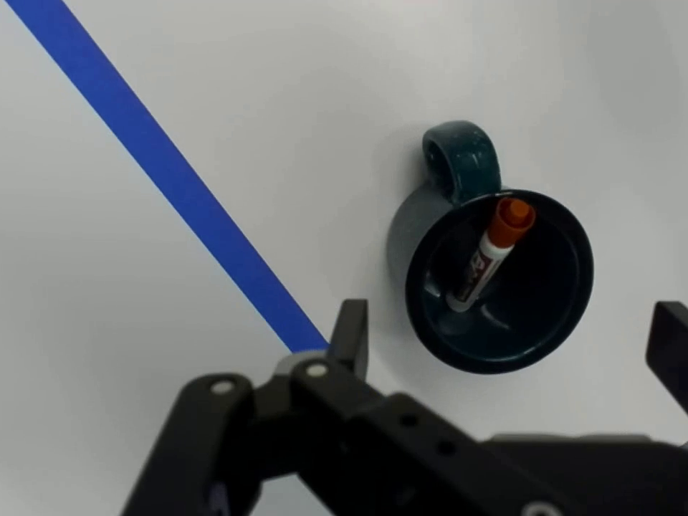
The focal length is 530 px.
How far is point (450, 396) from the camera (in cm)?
39.3
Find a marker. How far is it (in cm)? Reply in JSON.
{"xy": [513, 219], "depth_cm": 24.8}
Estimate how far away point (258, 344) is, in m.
0.353
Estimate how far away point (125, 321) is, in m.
0.332
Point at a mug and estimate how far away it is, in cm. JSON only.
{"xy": [491, 339], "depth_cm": 30.9}
